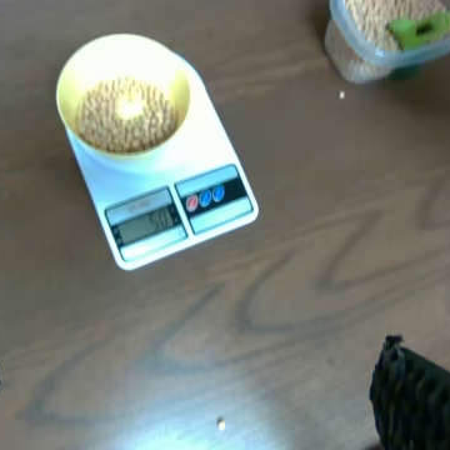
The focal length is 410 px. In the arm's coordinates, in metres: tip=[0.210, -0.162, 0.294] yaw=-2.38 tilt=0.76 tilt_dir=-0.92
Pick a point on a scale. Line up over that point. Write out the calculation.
Scale: pixel (175, 199)
Spot straight below the gripper: (151, 353)
Offset right in the picture ≈ 0.018 m
Offset up in the picture ≈ 0.146 m
Picture right, in the arm's axes = (cos(yaw), sin(yaw)) = (cos(-2.38), sin(-2.38)) = (-0.724, -0.690)
Picture up, in the arm's axes = (-sin(yaw), cos(yaw)) = (0.690, -0.724)
Move = offset right × picture right + offset up × picture up = 0.018 × (-0.724, -0.690) + 0.146 × (0.690, -0.724) = (0.088, -0.118) m
Goal = tip + move = (0.210, -0.162) + (0.088, -0.118) = (0.298, -0.280) m
Length of the move = √(0.088² + (-0.118)²) = 0.147 m
Lined up already (within 0.02 m)? 0.147 ≥ 0.02, so no
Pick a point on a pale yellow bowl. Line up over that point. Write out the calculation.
Pale yellow bowl: pixel (119, 55)
Spot straight below the gripper: (151, 353)
Offset right in the picture ≈ -0.042 m
Offset up in the picture ≈ 0.266 m
Picture right, in the arm's axes = (cos(yaw), sin(yaw)) = (cos(-2.38), sin(-2.38)) = (-0.724, -0.690)
Picture up, in the arm's axes = (-sin(yaw), cos(yaw)) = (0.690, -0.724)
Move = offset right × picture right + offset up × picture up = -0.042 × (-0.724, -0.690) + 0.266 × (0.690, -0.724) = (0.214, -0.164) m
Goal = tip + move = (0.210, -0.162) + (0.214, -0.164) = (0.424, -0.326) m
Length of the move = √(0.214² + (-0.164)²) = 0.270 m
Lined up already (within 0.02 m)? 0.270 ≥ 0.02, so no
